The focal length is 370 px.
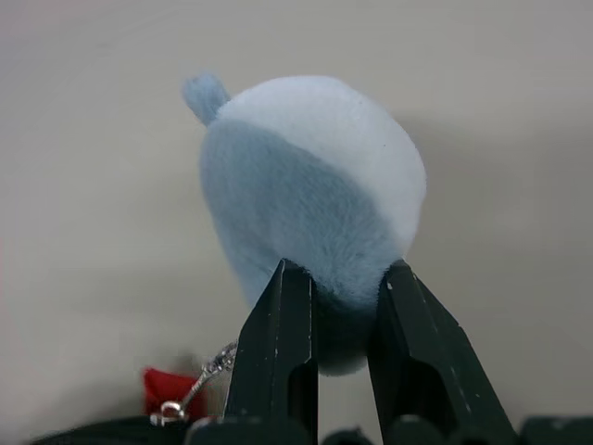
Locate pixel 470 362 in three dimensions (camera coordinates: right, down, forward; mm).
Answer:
(31, 24, 63)

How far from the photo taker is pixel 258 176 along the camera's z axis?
8.0 cm

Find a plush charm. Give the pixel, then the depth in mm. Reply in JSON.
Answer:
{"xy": [310, 198], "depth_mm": 74}

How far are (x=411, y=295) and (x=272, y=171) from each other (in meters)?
0.037

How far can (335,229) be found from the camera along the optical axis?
7.3 cm

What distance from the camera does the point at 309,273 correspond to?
0.246ft

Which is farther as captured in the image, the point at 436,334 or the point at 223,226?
the point at 223,226

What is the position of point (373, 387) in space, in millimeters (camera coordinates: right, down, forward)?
(17, 35, 77)

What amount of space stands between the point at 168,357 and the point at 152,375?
1.1 centimetres

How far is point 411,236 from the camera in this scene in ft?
0.260

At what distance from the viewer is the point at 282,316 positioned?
0.215 ft

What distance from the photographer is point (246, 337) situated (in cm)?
6.6

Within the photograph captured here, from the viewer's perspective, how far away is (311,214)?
7.5 centimetres

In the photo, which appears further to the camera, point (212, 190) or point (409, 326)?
point (212, 190)

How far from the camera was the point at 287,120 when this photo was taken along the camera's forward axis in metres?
0.077

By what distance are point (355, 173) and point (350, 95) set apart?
2.1cm
